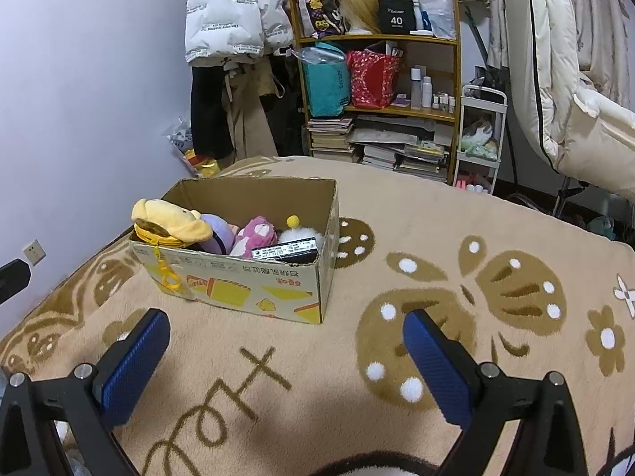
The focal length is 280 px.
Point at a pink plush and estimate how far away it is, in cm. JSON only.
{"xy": [258, 234], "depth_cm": 37.1}
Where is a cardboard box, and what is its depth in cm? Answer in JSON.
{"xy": [268, 289], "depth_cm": 29.0}
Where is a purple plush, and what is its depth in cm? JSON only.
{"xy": [221, 227], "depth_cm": 37.8}
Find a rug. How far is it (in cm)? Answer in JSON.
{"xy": [263, 417], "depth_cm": 23.4}
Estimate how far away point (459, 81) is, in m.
0.79
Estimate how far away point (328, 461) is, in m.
0.19
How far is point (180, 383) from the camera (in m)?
0.27
